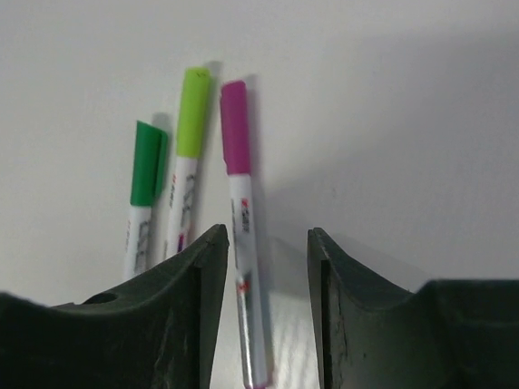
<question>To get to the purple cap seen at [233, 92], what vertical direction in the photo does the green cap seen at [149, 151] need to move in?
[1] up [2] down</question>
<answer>1</answer>
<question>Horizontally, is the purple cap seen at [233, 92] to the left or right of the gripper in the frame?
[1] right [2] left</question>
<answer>2</answer>
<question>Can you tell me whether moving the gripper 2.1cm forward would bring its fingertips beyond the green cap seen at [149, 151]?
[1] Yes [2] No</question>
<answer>2</answer>
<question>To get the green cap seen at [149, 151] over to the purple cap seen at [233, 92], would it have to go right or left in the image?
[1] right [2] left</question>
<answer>1</answer>
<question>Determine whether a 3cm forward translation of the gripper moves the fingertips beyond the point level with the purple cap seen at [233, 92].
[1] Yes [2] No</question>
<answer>2</answer>
